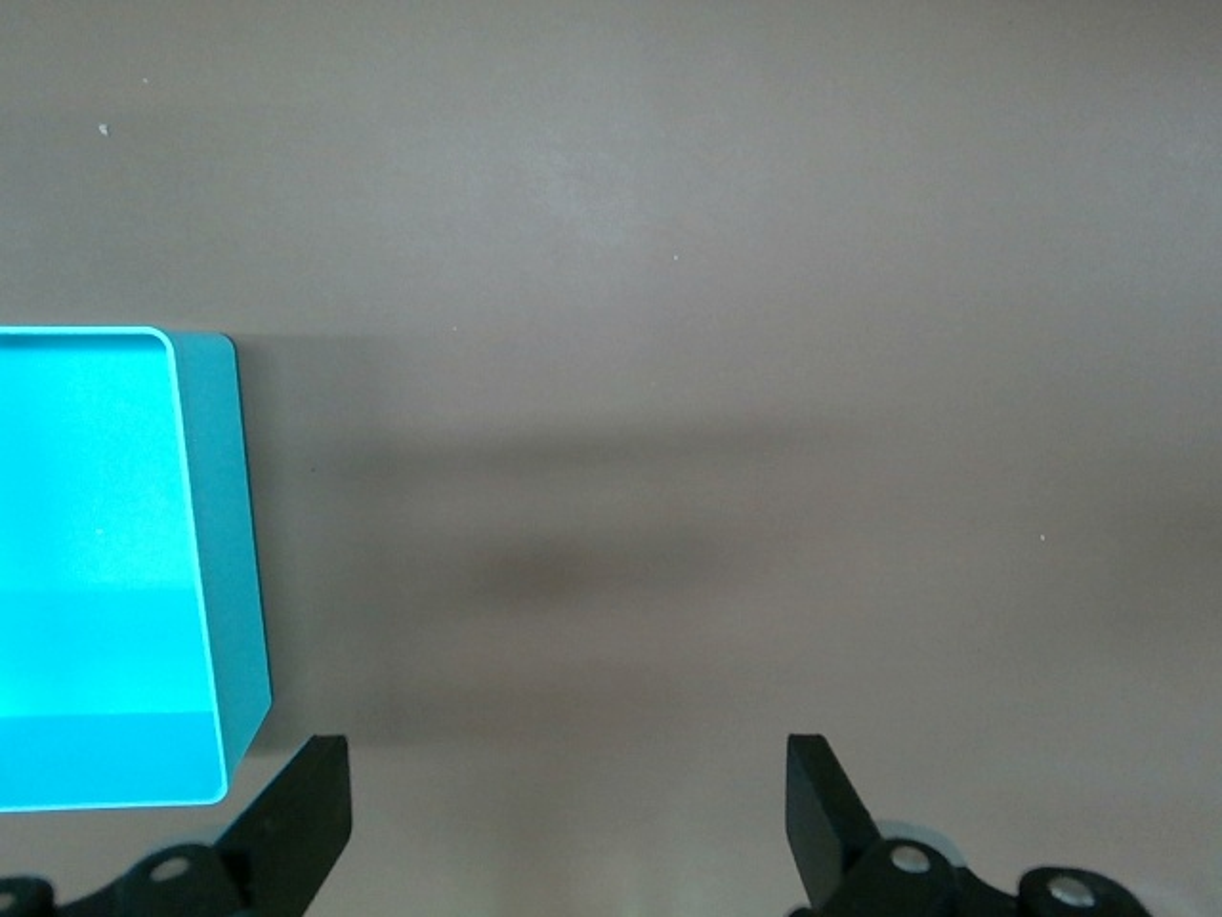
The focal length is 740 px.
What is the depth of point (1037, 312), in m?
0.554
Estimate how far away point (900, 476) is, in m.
0.579
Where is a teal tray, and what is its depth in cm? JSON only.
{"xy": [134, 648], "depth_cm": 58.4}
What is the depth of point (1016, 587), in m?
0.607
